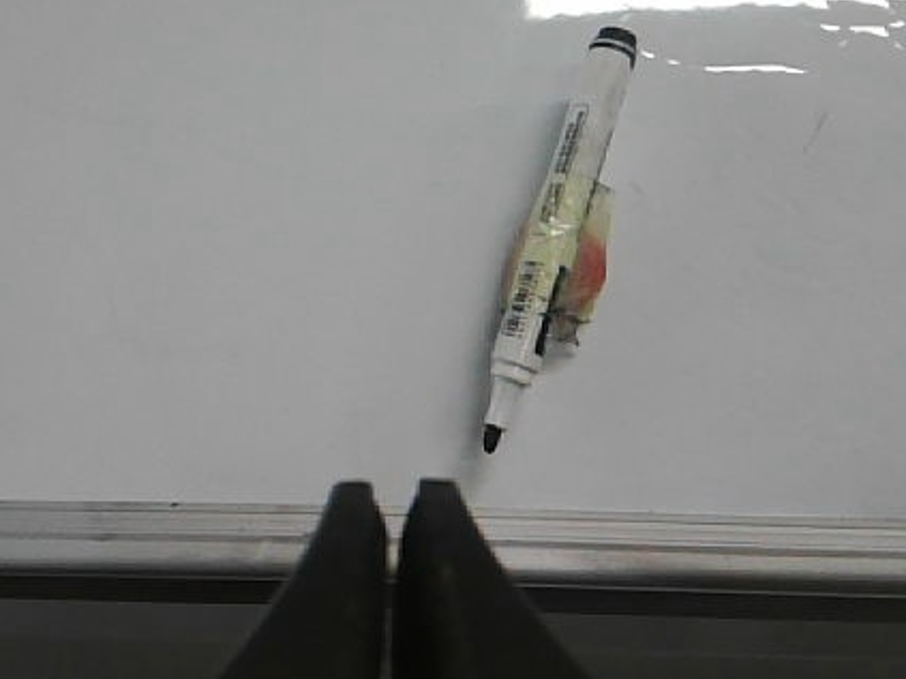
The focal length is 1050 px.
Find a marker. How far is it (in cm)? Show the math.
Position in the image: (555, 273)
Opposite edges: (490, 453), (635, 54)
Apparent size = sqrt((635 - 490)^2 + (453 - 54)^2) = 425 px
Physical size: about 13.1 cm
Distance = focal length * physical size / apparent size = 1050 * 13.1 / 425 = 32.4 cm
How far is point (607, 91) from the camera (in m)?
0.32
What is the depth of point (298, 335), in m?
0.33
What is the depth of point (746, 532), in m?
0.31
